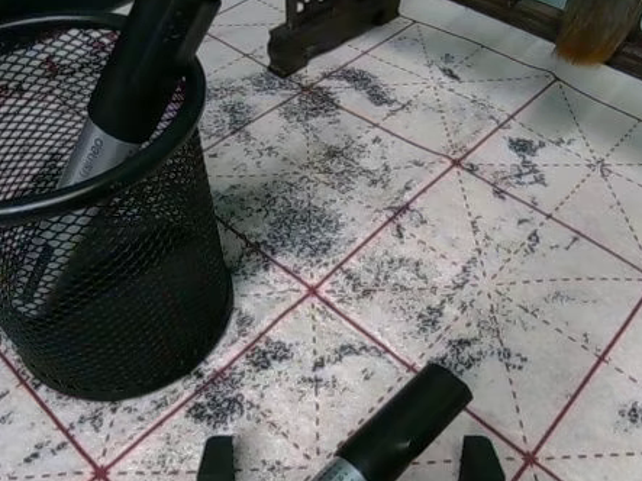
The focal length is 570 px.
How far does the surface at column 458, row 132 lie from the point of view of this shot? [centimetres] 29.4cm
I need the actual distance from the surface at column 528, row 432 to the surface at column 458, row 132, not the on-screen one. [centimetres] 15.9cm
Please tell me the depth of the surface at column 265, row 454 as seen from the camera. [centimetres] 18.7cm
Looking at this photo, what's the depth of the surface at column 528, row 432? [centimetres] 19.1cm
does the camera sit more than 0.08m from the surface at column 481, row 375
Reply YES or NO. YES
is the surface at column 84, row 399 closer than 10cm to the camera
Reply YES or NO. NO
